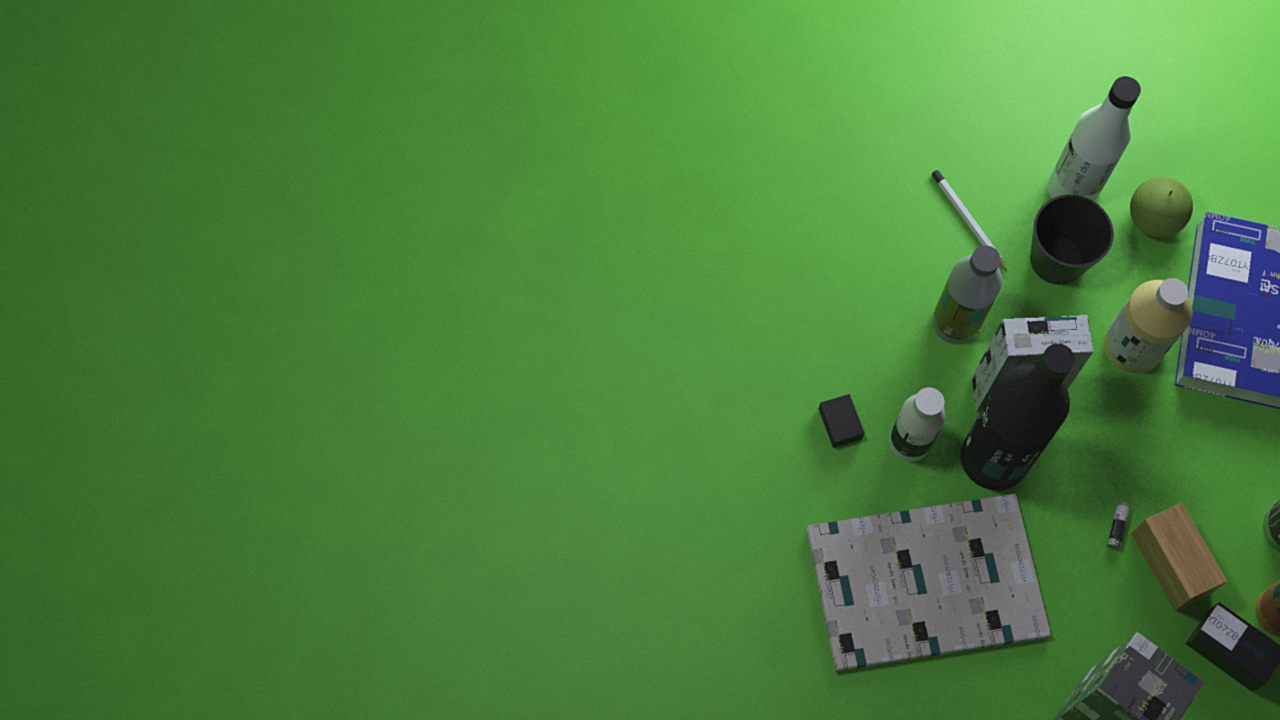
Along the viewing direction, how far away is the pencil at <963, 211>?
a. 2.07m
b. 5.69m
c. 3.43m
a. 2.07m
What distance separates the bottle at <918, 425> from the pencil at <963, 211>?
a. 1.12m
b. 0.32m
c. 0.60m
b. 0.32m
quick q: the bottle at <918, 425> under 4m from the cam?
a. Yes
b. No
a. Yes
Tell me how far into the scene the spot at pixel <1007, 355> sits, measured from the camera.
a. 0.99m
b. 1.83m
b. 1.83m
